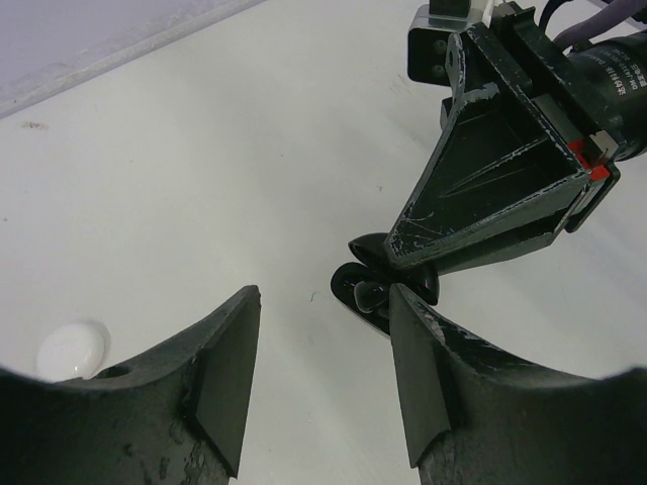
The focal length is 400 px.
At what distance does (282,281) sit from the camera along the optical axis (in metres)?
0.341

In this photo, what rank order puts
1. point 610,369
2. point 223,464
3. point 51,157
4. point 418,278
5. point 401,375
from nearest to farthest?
point 223,464 < point 401,375 < point 418,278 < point 610,369 < point 51,157

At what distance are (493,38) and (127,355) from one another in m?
0.334

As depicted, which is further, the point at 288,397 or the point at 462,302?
the point at 462,302

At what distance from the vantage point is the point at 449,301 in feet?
1.069

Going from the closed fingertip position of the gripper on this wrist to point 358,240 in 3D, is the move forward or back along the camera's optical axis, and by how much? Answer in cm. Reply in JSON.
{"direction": "forward", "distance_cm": 2.8}

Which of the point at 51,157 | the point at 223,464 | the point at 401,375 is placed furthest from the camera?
the point at 51,157

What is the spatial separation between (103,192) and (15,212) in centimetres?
8.8

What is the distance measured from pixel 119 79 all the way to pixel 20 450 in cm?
53.5

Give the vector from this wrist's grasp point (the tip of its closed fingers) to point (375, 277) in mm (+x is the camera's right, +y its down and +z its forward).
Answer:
(23, -3, 26)

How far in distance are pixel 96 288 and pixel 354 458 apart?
0.260 metres

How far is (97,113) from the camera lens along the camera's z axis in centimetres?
44.8

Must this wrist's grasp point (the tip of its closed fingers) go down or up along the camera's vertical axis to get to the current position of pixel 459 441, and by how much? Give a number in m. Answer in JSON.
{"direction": "down", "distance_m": 0.016}

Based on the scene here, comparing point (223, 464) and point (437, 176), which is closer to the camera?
point (223, 464)

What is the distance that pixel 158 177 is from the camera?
401 millimetres

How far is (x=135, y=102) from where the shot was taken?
17.84 inches

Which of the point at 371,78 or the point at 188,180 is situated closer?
the point at 188,180

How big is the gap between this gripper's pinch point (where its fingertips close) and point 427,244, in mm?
47

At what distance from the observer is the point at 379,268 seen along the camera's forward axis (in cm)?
17.4

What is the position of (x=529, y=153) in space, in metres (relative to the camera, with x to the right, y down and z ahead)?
(0.081, -0.036, 0.160)

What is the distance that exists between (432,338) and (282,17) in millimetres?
531

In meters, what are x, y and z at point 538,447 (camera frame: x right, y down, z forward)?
(0.027, 0.027, 0.050)

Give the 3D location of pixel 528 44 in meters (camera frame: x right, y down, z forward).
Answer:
(0.088, -0.087, 0.173)

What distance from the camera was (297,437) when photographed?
0.933 feet

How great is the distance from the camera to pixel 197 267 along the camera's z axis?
0.352m

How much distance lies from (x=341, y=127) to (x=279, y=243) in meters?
0.148

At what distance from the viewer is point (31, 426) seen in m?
0.038
